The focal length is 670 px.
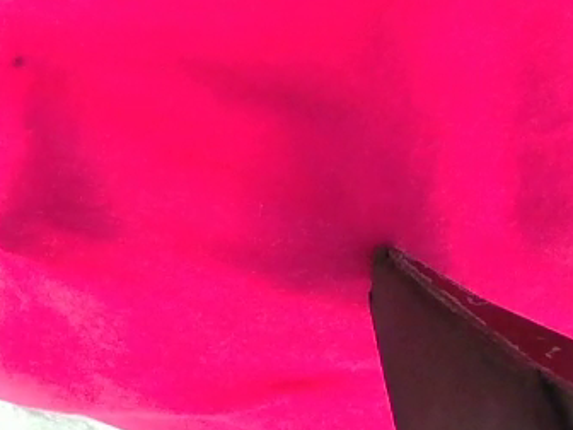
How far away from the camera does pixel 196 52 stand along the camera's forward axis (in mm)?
125

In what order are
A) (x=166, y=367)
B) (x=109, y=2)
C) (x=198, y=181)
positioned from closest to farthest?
(x=109, y=2) < (x=198, y=181) < (x=166, y=367)

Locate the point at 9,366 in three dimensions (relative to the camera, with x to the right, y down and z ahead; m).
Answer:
(-0.074, 0.040, 0.172)

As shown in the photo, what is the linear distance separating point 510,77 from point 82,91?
8.3 centimetres

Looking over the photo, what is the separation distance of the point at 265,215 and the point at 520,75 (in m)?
0.058

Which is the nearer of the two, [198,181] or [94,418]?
[198,181]

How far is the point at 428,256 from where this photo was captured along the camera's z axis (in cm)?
15.4

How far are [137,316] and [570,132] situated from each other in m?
0.103

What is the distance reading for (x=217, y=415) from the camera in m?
0.183

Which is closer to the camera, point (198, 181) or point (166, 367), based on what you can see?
point (198, 181)

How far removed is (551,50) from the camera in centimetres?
12.8

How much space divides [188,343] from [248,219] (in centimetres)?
4.0

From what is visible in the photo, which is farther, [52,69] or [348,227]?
[348,227]

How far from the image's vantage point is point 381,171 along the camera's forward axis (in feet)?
0.461

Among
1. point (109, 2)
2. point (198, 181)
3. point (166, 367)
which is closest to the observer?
point (109, 2)

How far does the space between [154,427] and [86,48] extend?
4.56 inches

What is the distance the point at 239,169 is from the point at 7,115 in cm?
4.9

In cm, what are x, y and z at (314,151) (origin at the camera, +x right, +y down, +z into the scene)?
(0.5, -1.3, 13.7)

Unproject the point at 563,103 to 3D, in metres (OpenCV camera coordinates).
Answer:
(0.053, -0.022, 0.135)

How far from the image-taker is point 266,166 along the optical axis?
0.456 ft

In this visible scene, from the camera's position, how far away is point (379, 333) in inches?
5.98

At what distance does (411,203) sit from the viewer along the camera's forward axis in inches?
5.72

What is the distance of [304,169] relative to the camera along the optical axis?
140mm
